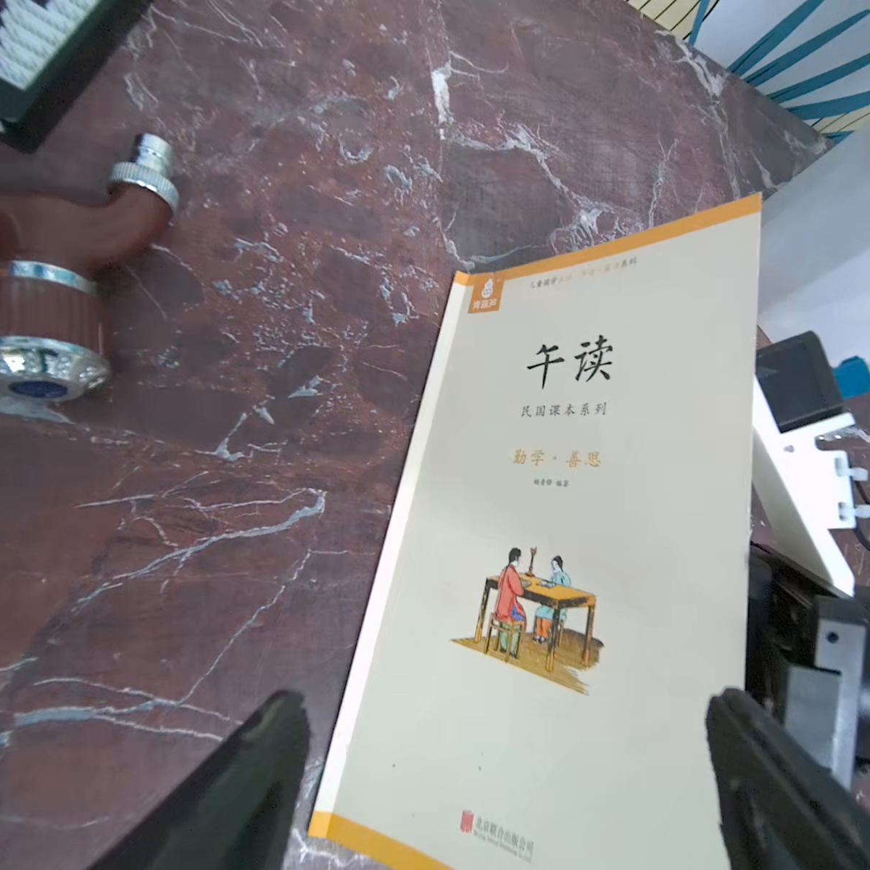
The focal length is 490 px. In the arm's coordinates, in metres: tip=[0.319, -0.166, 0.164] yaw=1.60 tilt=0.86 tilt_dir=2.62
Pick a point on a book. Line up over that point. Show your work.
Book: at (553, 636)
Where the gripper would land: (334, 623)
Gap right in the picture: about 0.062 m
Gap up in the picture: about -0.001 m
Picture right, in the arm's axes = (cos(yaw), sin(yaw)) = (cos(1.60), sin(1.60)) = (-0.029, 1.000)
Picture up, in the arm's axes = (-sin(yaw), cos(yaw)) = (-1.000, -0.029)
Move = gap right * picture right + gap up * picture up = 0.062 * (-0.029, 1.000) + (-0.001) * (-1.000, -0.029) = (-0.001, 0.062) m
New position = tip + move = (0.319, -0.166) + (-0.001, 0.062) = (0.318, -0.104) m
Distance to move = sqrt((-0.001)^2 + 0.062^2) = 0.062 m
Already lined up (within 0.02 m)? 0.062 >= 0.02, so no
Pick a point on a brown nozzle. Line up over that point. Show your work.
Brown nozzle: at (36, 339)
Where the gripper would land: (334, 623)
Gap right in the picture: about -0.108 m
Gap up in the picture: about 0.091 m
Picture right, in the arm's axes = (cos(yaw), sin(yaw)) = (cos(1.60), sin(1.60)) = (-0.029, 1.000)
Picture up, in the arm's axes = (-sin(yaw), cos(yaw)) = (-1.000, -0.029)
Move = gap right * picture right + gap up * picture up = -0.108 * (-0.029, 1.000) + 0.091 * (-1.000, -0.029) = (-0.088, -0.111) m
New position = tip + move = (0.319, -0.166) + (-0.088, -0.111) = (0.231, -0.277) m
Distance to move = sqrt((-0.088)^2 + (-0.111)^2) = 0.142 m
Already lined up (within 0.02 m)? 0.142 >= 0.02, so no
